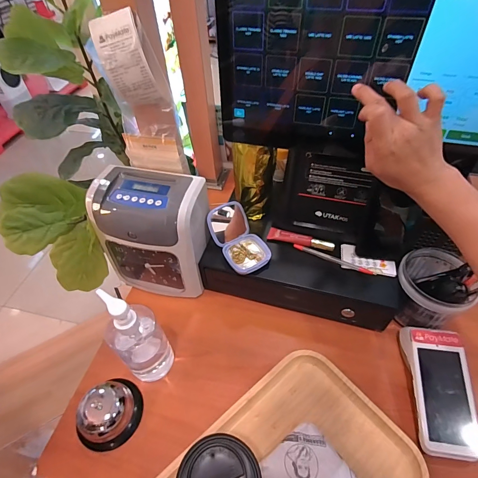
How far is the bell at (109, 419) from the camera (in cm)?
47.1
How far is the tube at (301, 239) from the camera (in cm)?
55.7
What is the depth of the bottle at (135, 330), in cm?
46.1
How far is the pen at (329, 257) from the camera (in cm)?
53.3
